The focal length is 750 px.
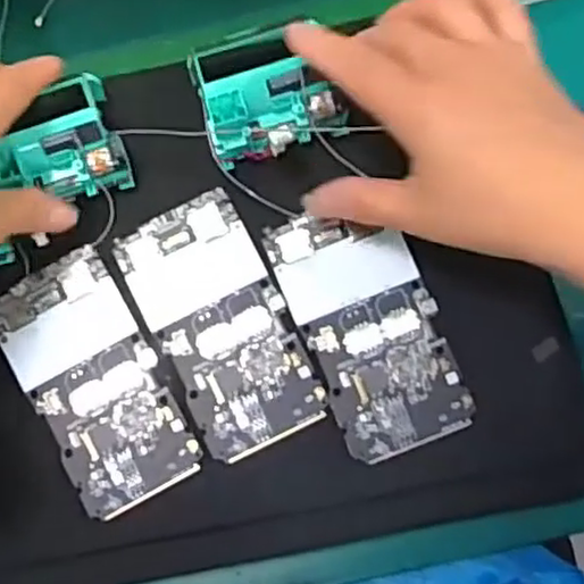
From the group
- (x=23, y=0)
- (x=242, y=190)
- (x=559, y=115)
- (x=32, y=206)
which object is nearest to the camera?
(x=559, y=115)

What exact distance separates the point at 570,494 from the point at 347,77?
236mm

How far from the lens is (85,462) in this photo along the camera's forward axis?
0.370 metres

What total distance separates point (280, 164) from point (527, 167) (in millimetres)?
130

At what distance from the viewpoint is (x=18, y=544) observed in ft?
1.213

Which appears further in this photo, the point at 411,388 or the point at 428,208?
the point at 411,388

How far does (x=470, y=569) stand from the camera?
422mm

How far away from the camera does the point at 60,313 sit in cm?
38.6

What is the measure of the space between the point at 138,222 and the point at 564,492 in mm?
261

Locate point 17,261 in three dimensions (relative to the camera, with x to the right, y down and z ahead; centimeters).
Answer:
(-14.5, -1.6, 39.0)

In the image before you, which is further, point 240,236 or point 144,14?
point 144,14

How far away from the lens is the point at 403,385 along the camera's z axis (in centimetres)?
37.9

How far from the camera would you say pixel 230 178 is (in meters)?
0.396

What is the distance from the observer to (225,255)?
0.391 meters

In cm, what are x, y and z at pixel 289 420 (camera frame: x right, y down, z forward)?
(-0.2, 6.5, 37.5)

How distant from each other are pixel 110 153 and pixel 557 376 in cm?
24.9

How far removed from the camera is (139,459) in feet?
1.212

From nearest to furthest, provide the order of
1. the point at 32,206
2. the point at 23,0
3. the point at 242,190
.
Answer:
the point at 32,206, the point at 242,190, the point at 23,0

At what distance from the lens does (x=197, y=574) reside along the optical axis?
0.394 metres

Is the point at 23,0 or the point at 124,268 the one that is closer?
the point at 124,268

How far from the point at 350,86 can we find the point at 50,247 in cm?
17.3

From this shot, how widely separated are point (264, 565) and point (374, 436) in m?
0.095

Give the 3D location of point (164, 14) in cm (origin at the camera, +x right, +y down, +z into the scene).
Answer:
(-7.6, -16.4, 45.3)
